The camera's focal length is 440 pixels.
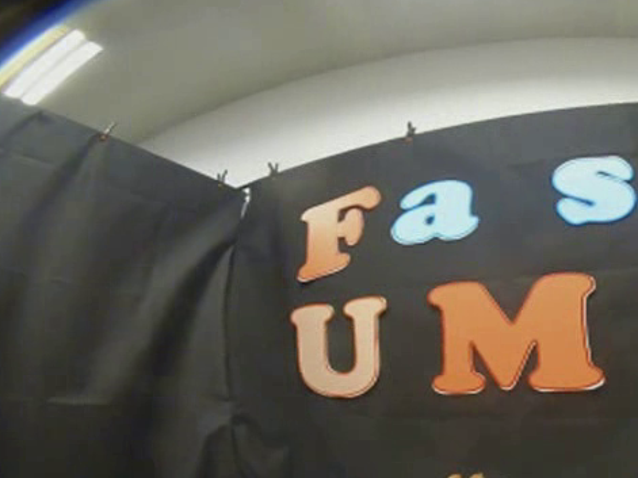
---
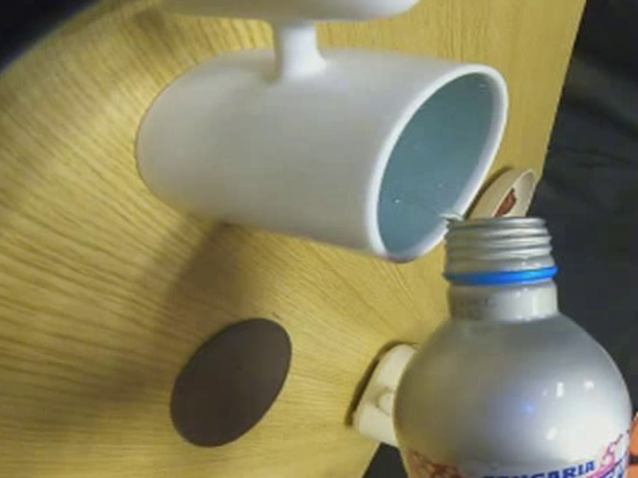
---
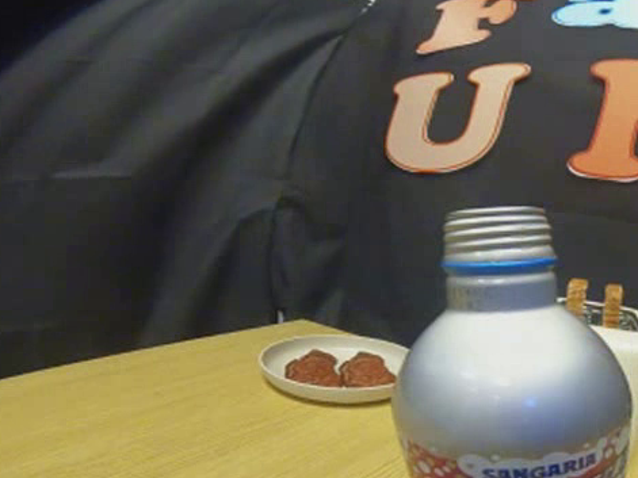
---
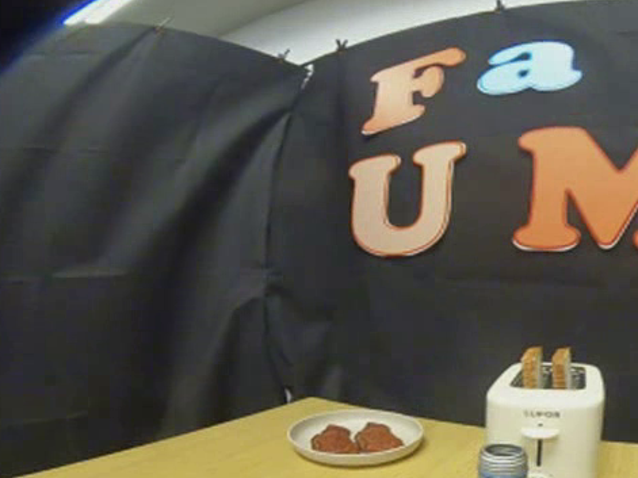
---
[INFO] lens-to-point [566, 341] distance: 673 millimeters
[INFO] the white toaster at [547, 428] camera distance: 386 millimeters
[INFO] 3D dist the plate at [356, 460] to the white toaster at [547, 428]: 287 millimeters
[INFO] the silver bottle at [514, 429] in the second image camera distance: 75 millimeters
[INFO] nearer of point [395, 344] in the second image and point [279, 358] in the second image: point [279, 358] in the second image
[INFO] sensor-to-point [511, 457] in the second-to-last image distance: 75 millimeters
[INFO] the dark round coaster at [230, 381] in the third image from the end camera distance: 268 millimeters
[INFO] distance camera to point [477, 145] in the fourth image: 850 millimeters
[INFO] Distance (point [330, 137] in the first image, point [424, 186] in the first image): 675 millimeters
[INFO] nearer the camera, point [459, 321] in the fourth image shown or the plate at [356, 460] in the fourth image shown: the plate at [356, 460] in the fourth image shown
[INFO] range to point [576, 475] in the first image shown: 646 millimeters
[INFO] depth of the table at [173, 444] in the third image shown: 388 millimeters
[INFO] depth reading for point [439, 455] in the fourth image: 551 millimeters
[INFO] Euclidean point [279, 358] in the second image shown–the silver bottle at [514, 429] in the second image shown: 245 millimeters
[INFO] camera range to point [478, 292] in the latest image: 811 millimeters
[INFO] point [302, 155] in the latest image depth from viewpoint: 1196 millimeters
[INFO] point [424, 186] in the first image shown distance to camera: 1130 millimeters
